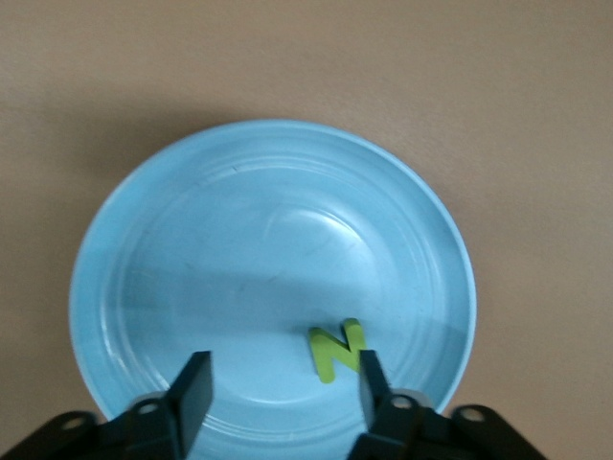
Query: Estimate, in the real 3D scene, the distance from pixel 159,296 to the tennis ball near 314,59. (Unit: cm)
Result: not in this picture
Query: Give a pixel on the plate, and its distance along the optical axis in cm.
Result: 239,250, 19.3 centimetres
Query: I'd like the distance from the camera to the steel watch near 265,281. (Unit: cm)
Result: not found
